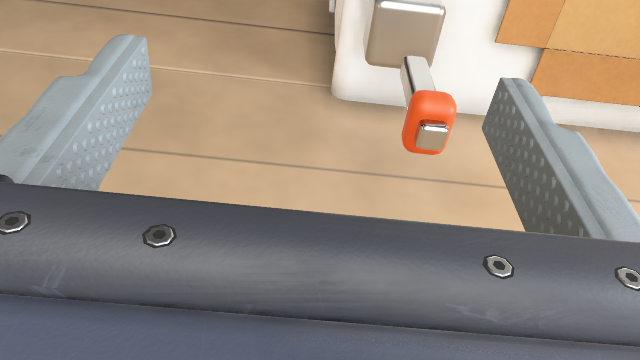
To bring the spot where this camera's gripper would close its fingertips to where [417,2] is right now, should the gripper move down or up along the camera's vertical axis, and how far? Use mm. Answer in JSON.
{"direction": "up", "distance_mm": 111}

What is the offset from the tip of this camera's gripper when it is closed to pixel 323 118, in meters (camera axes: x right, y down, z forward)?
(0.002, -0.031, 0.338)

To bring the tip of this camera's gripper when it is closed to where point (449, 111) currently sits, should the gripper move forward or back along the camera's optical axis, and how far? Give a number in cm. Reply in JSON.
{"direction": "forward", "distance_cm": 13.0}

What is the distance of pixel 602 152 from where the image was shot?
50.7 cm

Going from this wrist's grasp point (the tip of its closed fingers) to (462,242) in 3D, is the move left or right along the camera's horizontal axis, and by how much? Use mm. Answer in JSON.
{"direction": "right", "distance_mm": 21}

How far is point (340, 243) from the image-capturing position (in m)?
0.074

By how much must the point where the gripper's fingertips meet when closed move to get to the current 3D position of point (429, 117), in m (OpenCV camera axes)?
(0.064, -0.006, 0.132)

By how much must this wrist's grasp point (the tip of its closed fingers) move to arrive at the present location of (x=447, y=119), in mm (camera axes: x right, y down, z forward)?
(75, -5, 133)

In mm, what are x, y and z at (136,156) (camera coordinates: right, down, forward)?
(-155, -20, 418)

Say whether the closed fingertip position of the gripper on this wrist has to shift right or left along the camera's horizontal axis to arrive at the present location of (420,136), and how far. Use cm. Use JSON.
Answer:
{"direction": "right", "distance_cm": 5.9}

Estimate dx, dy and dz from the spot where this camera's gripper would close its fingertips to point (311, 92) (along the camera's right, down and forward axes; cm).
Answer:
(-1.0, -6.4, 37.7)

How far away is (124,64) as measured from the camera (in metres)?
0.136

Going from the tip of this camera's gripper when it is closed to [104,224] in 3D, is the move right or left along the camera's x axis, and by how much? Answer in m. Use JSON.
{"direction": "left", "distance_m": 0.033}

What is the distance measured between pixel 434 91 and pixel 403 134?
3.2cm

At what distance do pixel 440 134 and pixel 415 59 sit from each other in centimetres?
9.1

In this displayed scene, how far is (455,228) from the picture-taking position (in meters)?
0.080

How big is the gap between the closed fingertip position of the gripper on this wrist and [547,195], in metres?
0.076

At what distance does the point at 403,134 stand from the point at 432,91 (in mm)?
32

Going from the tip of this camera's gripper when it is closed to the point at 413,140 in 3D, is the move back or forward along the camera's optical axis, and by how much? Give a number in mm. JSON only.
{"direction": "forward", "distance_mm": 143}

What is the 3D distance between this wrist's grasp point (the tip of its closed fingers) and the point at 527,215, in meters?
0.074
